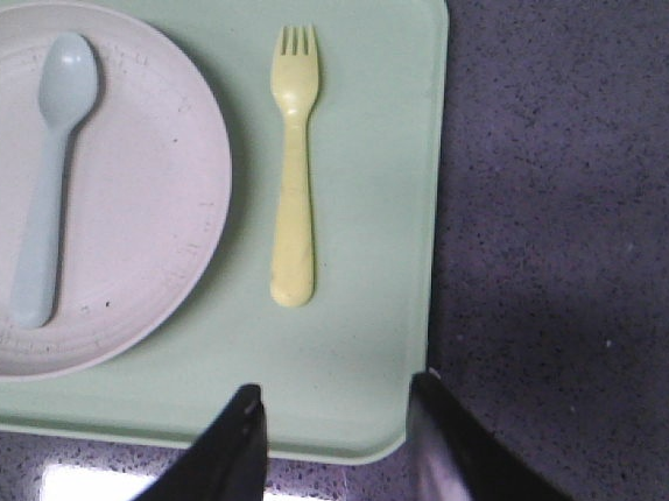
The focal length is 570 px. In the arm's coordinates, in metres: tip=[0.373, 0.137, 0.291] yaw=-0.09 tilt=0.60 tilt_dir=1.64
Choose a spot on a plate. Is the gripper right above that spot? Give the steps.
Plate: pixel (148, 180)
Going straight down, the gripper lands at: (384, 409)
Gap right in the image ≈ -0.121 m
Gap up in the image ≈ 0.124 m
Image right, in the arm's axes = (cos(yaw), sin(yaw)) = (cos(-0.09), sin(-0.09)) = (0.996, -0.090)
Image up, in the arm's axes = (-sin(yaw), cos(yaw)) = (0.090, 0.996)
Move = gap right × image right + gap up × image up = -0.121 × (0.996, -0.090) + 0.124 × (0.090, 0.996) = (-0.109, 0.134) m
Goal = tip + move = (0.373, 0.137) + (-0.109, 0.134) = (0.264, 0.271) m
Length of the move = √((-0.109)² + 0.134²) = 0.173 m
Lined up (within 0.02 m)? 0.173 ≥ 0.02, so no
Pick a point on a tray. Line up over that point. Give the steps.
Tray: pixel (332, 361)
Going straight down, the gripper lands at: (384, 409)
Gap right in the image ≈ -0.024 m
Gap up in the image ≈ 0.024 m
Image right, in the arm's axes = (cos(yaw), sin(yaw)) = (cos(-0.09), sin(-0.09)) = (0.996, -0.090)
Image up, in the arm's axes = (-sin(yaw), cos(yaw)) = (0.090, 0.996)
Move = gap right × image right + gap up × image up = -0.024 × (0.996, -0.090) + 0.024 × (0.090, 0.996) = (-0.022, 0.026) m
Goal = tip + move = (0.373, 0.137) + (-0.022, 0.026) = (0.351, 0.163) m
Length of the move = √((-0.022)² + 0.026²) = 0.034 m
Lined up before the move (within 0.02 m)? 0.034 ≥ 0.02, so no
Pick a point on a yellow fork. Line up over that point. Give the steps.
Yellow fork: pixel (296, 57)
Going straight down, the gripper lands at: (384, 409)
Gap right in the image ≈ -0.039 m
Gap up in the image ≈ 0.188 m
Image right, in the arm's axes = (cos(yaw), sin(yaw)) = (cos(-0.09), sin(-0.09)) = (0.996, -0.090)
Image up, in the arm's axes = (-sin(yaw), cos(yaw)) = (0.090, 0.996)
Move = gap right × image right + gap up × image up = -0.039 × (0.996, -0.090) + 0.188 × (0.090, 0.996) = (-0.022, 0.191) m
Goal = tip + move = (0.373, 0.137) + (-0.022, 0.191) = (0.351, 0.328) m
Length of the move = √((-0.022)² + 0.191²) = 0.192 m
Lined up before the move (within 0.02 m)? 0.192 ≥ 0.02, so no
